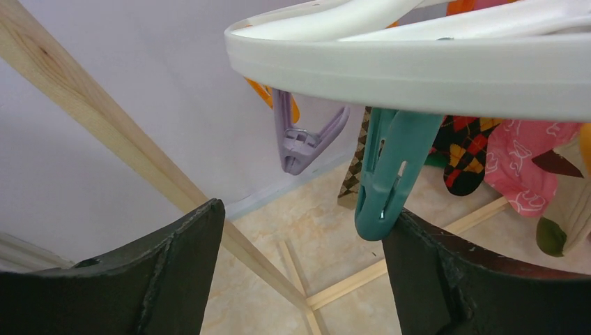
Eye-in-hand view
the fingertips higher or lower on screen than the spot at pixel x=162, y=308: higher
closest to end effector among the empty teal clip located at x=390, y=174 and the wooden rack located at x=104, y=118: the empty teal clip
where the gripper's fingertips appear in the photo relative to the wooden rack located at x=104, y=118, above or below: below
